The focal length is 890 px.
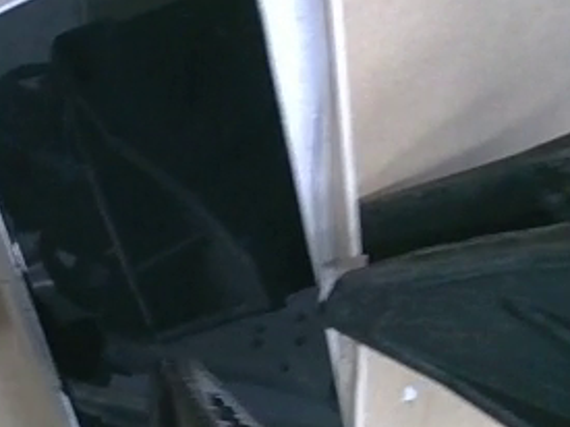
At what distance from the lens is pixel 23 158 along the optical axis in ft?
0.472

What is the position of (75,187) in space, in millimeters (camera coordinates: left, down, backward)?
(36, -5, -151)

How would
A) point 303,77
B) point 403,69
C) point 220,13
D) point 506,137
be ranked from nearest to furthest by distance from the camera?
point 220,13 < point 303,77 < point 403,69 < point 506,137

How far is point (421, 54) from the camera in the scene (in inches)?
8.89

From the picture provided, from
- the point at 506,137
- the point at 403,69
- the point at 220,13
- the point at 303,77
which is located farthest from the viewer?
the point at 506,137

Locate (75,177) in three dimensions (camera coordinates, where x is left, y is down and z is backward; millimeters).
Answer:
(36, -6, -151)

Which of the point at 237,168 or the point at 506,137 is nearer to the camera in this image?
the point at 237,168

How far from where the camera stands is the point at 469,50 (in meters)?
0.237

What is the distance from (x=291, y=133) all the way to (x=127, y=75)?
52 mm

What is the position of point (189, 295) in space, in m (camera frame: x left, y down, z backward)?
(0.019, 0.016, -0.174)

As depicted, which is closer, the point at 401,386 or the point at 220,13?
the point at 220,13

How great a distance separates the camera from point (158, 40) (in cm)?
15.8

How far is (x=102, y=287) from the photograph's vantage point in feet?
0.525

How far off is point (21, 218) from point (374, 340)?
84 millimetres

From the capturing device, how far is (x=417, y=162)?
236mm

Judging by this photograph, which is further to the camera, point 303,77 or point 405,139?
point 405,139

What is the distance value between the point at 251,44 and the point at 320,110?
0.031 m

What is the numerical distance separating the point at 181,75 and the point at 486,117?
112mm

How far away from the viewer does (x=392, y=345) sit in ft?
0.642

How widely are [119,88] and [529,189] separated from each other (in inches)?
3.82

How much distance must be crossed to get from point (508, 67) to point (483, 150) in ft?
0.073

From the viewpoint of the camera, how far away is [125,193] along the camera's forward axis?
15.9cm

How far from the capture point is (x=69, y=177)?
150 mm
